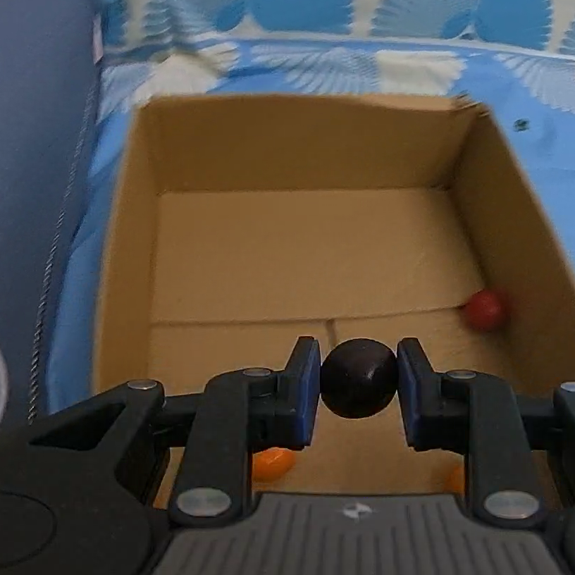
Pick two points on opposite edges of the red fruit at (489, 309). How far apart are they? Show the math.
Real size ~ 3.5 cm
Endpoints: (464, 318), (506, 304)
Size in the image = sqrt((506 - 464)**2 + (318 - 304)**2) = 44 px
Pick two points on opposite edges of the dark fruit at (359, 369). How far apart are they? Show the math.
Real size ~ 2.3 cm
Endpoints: (359, 338), (359, 418)
Size in the image = 418 - 338 = 80 px
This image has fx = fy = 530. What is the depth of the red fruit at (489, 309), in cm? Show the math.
Depth = focal length * real size / size in the image = 530 * 3.5 / 44 = 42.2 cm
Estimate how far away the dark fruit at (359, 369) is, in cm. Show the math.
Depth = focal length * real size / size in the image = 530 * 2.3 / 80 = 15.2 cm
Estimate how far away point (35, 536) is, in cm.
4.6
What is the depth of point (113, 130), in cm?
53.7
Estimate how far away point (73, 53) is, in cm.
46.2
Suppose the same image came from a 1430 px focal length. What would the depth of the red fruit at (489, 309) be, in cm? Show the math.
Depth = focal length * real size / size in the image = 1430 * 3.5 / 44 = 113.8 cm
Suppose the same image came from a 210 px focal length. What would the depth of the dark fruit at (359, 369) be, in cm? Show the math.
Depth = focal length * real size / size in the image = 210 * 2.3 / 80 = 6.0 cm
